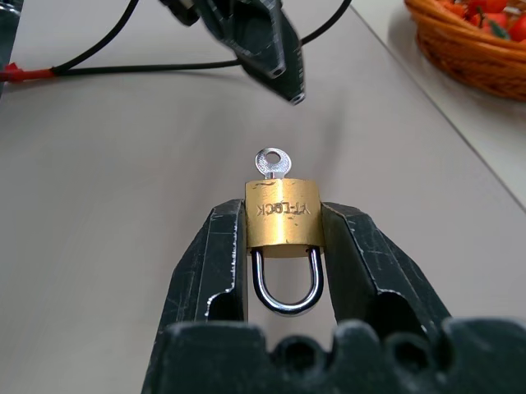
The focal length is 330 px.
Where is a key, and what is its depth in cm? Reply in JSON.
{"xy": [271, 161], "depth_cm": 11.3}
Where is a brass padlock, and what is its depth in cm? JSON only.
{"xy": [281, 217], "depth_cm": 9.7}
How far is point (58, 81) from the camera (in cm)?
27.8
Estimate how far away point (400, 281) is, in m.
0.065
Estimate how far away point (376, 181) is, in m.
0.255
